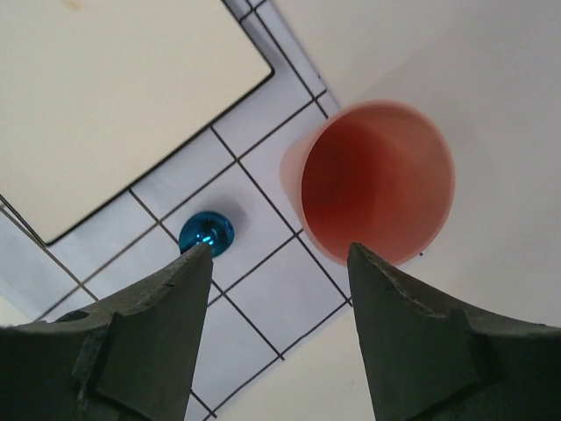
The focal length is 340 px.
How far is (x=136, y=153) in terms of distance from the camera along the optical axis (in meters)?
0.262

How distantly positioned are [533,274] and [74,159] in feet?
1.483

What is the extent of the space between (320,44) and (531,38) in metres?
0.204

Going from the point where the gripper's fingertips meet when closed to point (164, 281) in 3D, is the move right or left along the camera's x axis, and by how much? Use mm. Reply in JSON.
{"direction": "left", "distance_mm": 33}

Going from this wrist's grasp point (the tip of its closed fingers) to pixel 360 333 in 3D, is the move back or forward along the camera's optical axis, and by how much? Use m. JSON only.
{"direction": "back", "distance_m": 0.023}

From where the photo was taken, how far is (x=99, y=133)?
0.842ft

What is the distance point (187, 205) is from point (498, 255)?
0.313 meters

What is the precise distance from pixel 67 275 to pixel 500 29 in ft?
1.416

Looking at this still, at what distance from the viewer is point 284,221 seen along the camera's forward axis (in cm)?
30.1

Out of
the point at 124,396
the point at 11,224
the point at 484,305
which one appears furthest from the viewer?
the point at 484,305

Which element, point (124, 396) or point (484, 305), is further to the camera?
point (484, 305)

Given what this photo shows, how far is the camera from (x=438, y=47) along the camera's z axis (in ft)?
0.982

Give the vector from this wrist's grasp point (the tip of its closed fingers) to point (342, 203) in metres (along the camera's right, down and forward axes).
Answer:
(0.050, -0.023, 0.129)

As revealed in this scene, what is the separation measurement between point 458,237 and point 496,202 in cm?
5.3

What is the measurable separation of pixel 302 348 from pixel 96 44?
307 millimetres

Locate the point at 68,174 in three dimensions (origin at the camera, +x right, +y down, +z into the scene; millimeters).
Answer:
(-162, -27, 257)

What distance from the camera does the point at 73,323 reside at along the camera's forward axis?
0.067 meters

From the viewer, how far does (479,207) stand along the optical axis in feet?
1.101

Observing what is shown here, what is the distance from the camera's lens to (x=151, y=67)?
0.838ft

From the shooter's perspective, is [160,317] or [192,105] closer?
[160,317]

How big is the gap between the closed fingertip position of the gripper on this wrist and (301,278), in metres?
0.171

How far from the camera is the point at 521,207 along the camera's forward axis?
0.345 meters

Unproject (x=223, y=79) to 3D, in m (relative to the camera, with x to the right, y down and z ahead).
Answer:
(-0.046, -0.101, 0.262)

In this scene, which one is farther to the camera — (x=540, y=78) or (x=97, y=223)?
(x=540, y=78)

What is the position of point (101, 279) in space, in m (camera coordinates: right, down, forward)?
(-0.150, 0.057, 0.281)

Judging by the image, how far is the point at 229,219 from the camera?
0.292 meters

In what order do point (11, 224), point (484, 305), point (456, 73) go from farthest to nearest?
1. point (484, 305)
2. point (456, 73)
3. point (11, 224)
